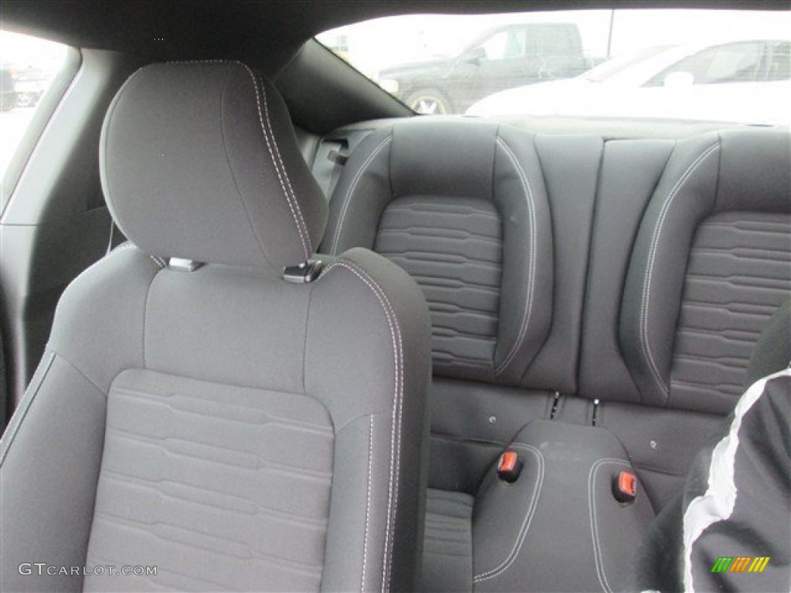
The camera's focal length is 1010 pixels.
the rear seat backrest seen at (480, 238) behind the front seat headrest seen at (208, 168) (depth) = 58 centimeters
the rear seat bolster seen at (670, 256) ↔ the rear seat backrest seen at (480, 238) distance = 35 centimeters
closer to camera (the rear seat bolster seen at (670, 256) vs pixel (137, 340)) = Pixel (137, 340)
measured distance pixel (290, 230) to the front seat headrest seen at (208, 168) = 13 centimeters
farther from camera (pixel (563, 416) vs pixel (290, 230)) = Pixel (563, 416)
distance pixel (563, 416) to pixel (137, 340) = 85 centimeters
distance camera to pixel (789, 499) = 108 centimeters
